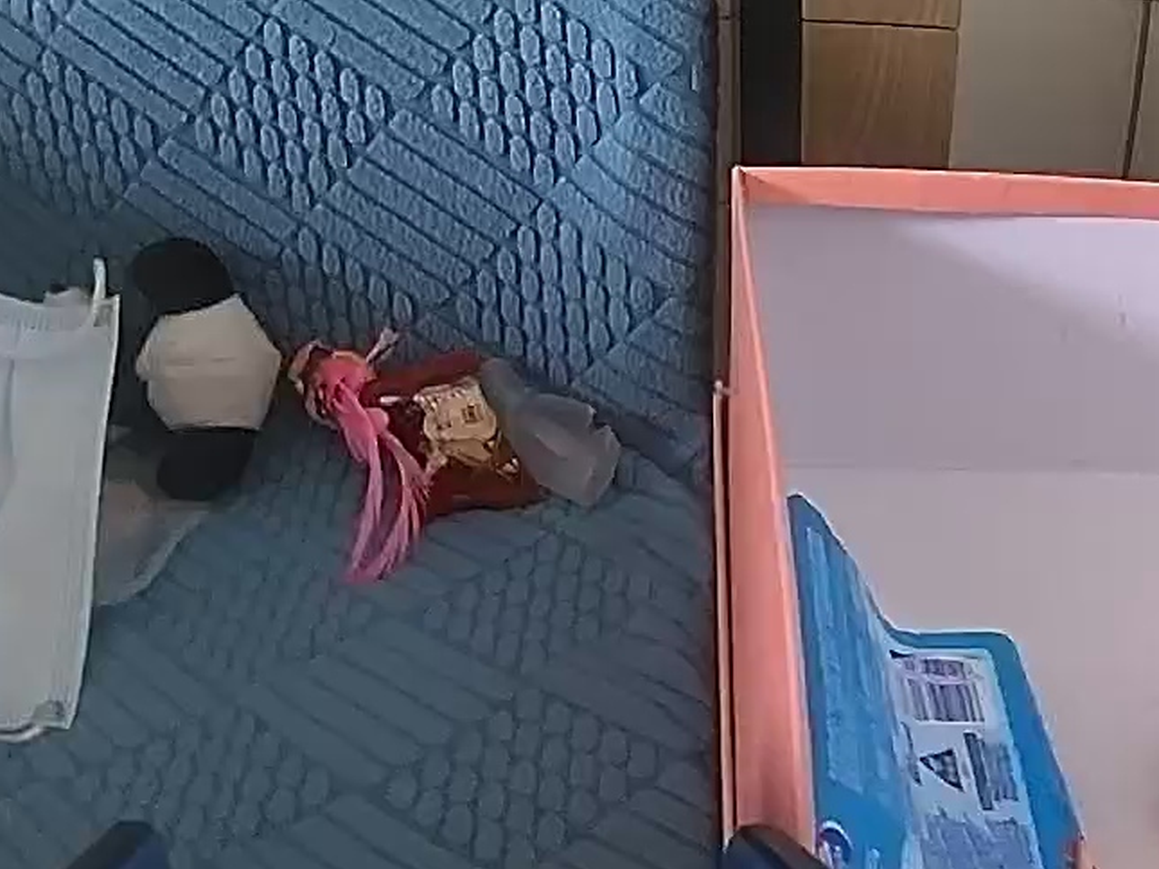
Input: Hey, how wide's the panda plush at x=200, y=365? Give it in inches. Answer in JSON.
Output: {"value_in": 2.4}
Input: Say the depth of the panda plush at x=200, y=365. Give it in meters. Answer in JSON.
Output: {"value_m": 0.486}
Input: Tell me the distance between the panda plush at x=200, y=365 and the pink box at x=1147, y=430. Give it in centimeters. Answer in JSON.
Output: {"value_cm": 35.4}
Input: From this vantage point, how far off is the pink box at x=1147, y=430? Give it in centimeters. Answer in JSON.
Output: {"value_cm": 44.7}
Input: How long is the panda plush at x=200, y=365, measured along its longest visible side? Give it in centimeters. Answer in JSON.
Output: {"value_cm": 9.6}
